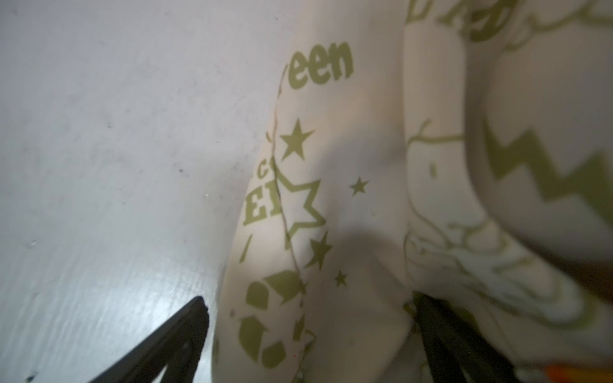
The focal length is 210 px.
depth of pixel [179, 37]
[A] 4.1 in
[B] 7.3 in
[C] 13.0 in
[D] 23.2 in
A
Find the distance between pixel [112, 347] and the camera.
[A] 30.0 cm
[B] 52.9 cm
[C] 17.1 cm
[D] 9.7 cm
D
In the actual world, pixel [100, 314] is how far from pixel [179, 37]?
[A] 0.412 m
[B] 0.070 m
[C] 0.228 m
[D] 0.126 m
D
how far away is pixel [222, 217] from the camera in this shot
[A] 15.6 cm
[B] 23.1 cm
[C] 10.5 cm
C
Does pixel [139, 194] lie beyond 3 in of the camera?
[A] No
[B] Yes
B
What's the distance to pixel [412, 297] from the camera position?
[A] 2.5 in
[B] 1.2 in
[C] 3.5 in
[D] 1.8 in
C
